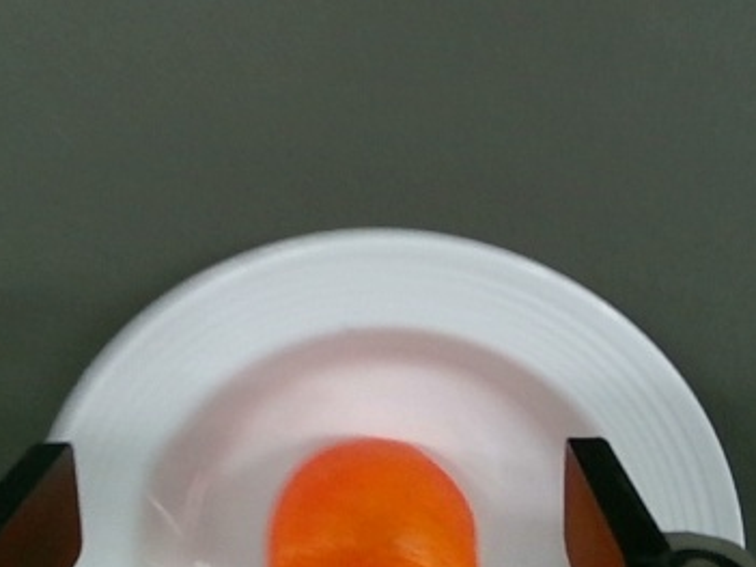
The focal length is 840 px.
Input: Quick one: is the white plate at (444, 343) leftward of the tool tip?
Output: no
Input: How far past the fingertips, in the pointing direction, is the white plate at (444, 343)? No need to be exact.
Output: roughly 9 cm
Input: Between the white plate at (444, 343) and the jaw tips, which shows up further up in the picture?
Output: the white plate at (444, 343)
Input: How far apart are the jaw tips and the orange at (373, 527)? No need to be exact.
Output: roughly 8 cm
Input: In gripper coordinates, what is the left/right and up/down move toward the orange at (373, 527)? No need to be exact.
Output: right 1 cm / down 4 cm
